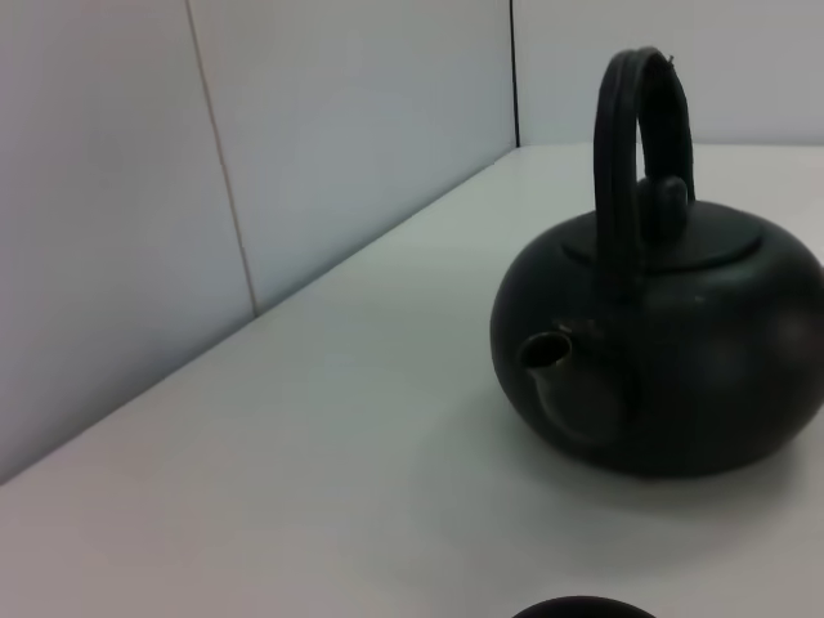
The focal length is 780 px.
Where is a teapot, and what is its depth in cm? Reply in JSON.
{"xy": [683, 349], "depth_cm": 26.9}
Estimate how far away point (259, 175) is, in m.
0.501
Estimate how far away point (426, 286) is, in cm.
51.4
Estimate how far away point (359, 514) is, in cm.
31.4
